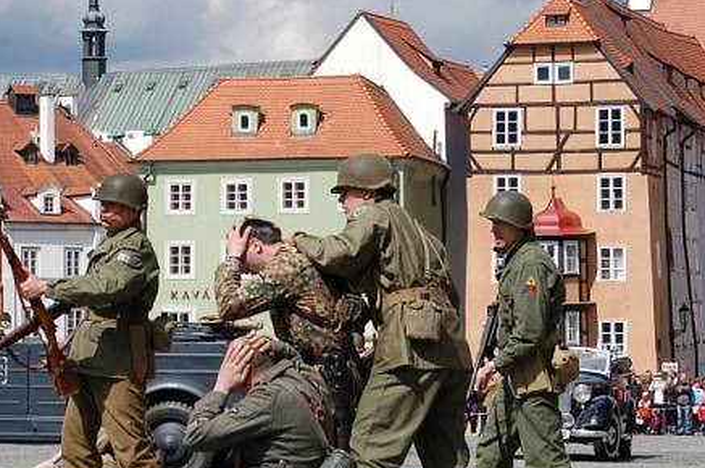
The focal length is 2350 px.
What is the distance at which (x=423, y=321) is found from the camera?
1063 centimetres

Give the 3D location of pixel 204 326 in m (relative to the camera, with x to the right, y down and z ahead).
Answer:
(-1.41, 0.88, 22.32)

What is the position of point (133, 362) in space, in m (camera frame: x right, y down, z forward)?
(-1.19, 0.69, 12.70)

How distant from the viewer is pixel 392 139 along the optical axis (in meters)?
79.2

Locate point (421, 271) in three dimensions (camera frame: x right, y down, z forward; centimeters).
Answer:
(32, 17, 1077)

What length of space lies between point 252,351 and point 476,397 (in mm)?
3418

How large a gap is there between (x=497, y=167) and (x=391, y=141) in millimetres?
4707

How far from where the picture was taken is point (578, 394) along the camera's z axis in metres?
33.3

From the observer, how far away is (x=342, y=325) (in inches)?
421

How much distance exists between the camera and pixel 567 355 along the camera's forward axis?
12518mm

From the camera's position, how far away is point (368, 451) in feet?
34.9

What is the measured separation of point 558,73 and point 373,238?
213 ft

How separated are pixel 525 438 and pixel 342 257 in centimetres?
222

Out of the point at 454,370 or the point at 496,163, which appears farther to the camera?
the point at 496,163

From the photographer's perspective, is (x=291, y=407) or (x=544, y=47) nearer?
(x=291, y=407)

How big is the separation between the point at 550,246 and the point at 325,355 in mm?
65153

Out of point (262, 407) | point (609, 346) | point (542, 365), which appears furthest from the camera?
point (609, 346)

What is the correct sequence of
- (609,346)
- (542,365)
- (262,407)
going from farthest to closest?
(609,346), (542,365), (262,407)

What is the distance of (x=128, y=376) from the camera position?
1269 cm

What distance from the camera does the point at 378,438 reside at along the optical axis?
417 inches

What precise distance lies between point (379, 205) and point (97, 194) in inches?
104

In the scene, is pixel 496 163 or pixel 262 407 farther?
pixel 496 163

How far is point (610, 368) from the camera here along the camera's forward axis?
35937mm
